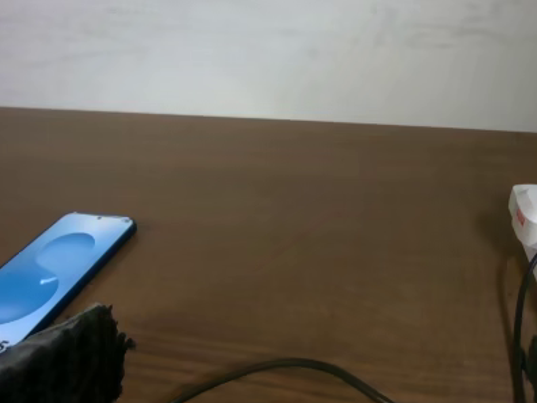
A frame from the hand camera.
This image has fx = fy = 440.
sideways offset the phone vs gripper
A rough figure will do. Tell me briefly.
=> Maybe 9 inches left.
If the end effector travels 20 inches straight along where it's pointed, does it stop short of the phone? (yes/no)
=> No
